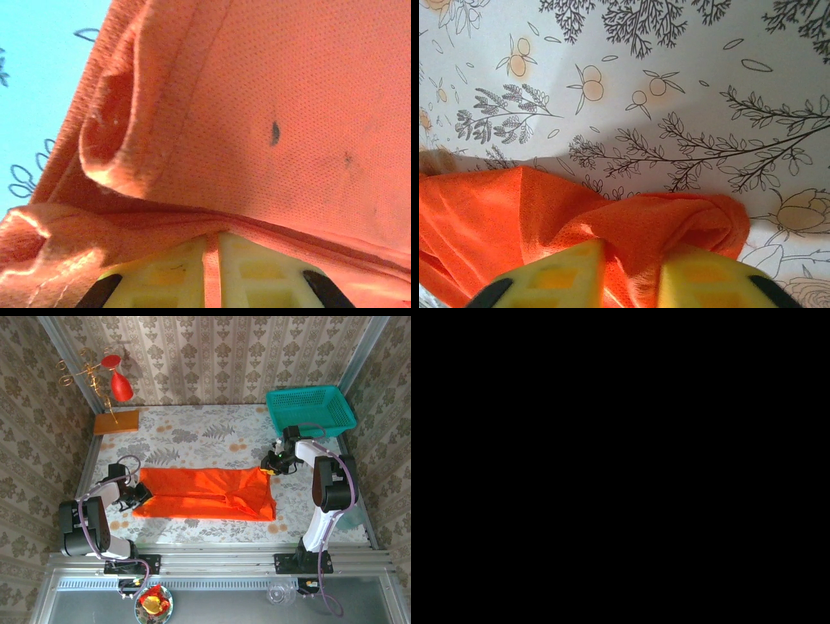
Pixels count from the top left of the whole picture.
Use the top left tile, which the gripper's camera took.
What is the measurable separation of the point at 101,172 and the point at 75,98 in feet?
0.06

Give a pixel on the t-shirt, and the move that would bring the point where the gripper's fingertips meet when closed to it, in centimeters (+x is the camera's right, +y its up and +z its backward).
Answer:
(269,116), offset (1.8, 4.6, 1.4)

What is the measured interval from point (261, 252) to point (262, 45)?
0.06 metres

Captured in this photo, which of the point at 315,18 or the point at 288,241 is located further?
the point at 288,241

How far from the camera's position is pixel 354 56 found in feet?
0.28

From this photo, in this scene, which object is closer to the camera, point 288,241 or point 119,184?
point 119,184

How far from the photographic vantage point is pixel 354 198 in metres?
0.11

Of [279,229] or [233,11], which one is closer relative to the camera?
[233,11]

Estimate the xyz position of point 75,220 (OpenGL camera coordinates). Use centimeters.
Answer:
(-3.2, -1.6, -6.1)

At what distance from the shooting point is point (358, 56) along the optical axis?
8.4 cm

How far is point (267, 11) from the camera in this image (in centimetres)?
6.9

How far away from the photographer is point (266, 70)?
0.247ft

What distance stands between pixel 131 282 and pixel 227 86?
5.7 centimetres

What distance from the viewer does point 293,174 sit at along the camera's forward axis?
8.9 centimetres

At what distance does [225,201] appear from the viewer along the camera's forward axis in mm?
82

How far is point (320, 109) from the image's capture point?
8.6cm

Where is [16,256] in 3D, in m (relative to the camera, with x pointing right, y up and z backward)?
(-0.047, -0.025, -0.060)

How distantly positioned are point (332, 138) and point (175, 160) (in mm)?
59
